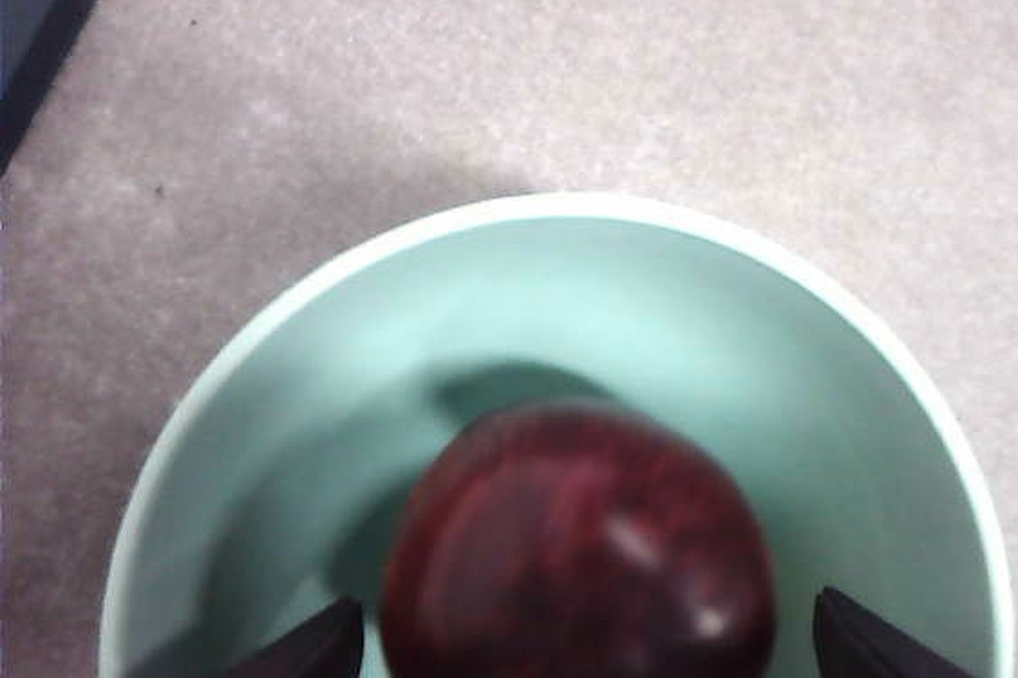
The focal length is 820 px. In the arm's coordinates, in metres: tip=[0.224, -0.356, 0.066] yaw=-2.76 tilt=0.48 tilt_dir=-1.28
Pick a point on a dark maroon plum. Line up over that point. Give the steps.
Dark maroon plum: pixel (579, 528)
Where the gripper would land: (598, 616)
Offset right in the image ≈ -0.003 m
Offset up in the image ≈ 0.013 m
Image right, in the arm's axes = (cos(yaw), sin(yaw)) = (cos(-2.76), sin(-2.76)) = (-0.928, -0.372)
Image up, in the arm's axes = (-sin(yaw), cos(yaw)) = (0.372, -0.928)
Move = offset right × image right + offset up × image up = -0.003 × (-0.928, -0.372) + 0.013 × (0.372, -0.928) = (0.008, -0.011) m
New position = tip + move = (0.224, -0.356) + (0.008, -0.011) = (0.232, -0.367) m
Length of the move = √(0.008² + (-0.011)²) = 0.014 m
Lined up already (within 0.02 m)? 0.014 < 0.02, so yes
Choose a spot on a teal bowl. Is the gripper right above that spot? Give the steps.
Teal bowl: pixel (543, 210)
Where the gripper would land: (598, 616)
Offset right in the image ≈ -0.008 m
Offset up in the image ≈ 0.056 m
Image right, in the arm's axes = (cos(yaw), sin(yaw)) = (cos(-2.76), sin(-2.76)) = (-0.928, -0.372)
Image up, in the arm's axes = (-sin(yaw), cos(yaw)) = (0.372, -0.928)
Move = offset right × image right + offset up × image up = -0.008 × (-0.928, -0.372) + 0.056 × (0.372, -0.928) = (0.028, -0.049) m
New position = tip + move = (0.224, -0.356) + (0.028, -0.049) = (0.252, -0.405) m
Length of the move = √(0.028² + (-0.049)²) = 0.056 m
Lined up (within 0.02 m)? 0.056 ≥ 0.02, so no
